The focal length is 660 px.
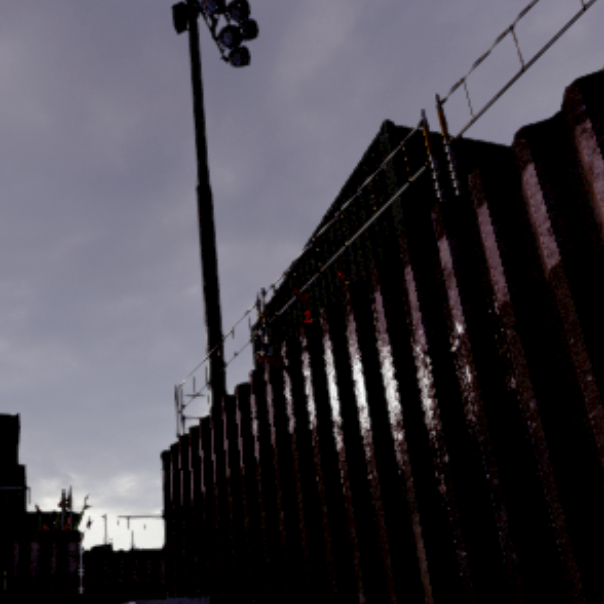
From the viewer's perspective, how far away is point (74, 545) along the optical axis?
1798 cm

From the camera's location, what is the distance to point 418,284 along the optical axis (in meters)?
6.31

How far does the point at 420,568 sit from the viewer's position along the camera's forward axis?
5565 mm

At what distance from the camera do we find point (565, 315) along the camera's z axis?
4.78 metres

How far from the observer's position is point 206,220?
1411 cm

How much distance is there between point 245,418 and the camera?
365 inches

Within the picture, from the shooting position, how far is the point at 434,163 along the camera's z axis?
6896 millimetres
